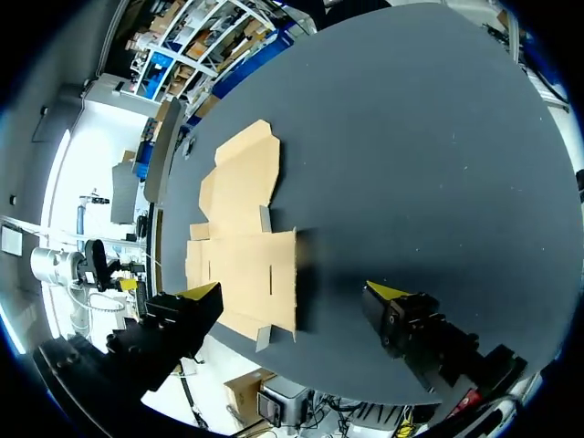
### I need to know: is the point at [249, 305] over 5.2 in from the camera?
yes

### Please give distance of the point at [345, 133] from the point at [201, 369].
3127 mm

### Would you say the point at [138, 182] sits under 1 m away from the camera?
no

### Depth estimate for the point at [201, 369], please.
1878 mm

